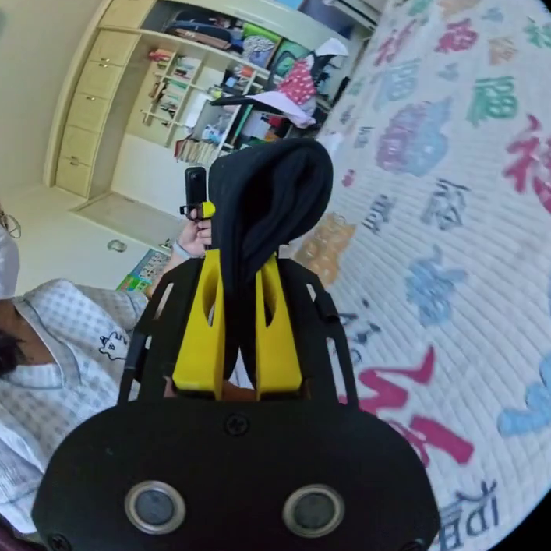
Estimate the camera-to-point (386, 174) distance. From the lens, point (386, 174) is about 0.35 m away.
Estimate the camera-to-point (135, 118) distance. From the lens, point (135, 118) is about 1.93 m away.
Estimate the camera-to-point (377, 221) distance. From the lens, point (377, 221) is about 0.34 m away.
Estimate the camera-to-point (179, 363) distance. From the lens, point (179, 363) is about 0.06 m away.
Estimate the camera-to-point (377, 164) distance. From the lens, point (377, 164) is about 0.38 m away.
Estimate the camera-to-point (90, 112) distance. From the lens, point (90, 112) is about 1.38 m away.
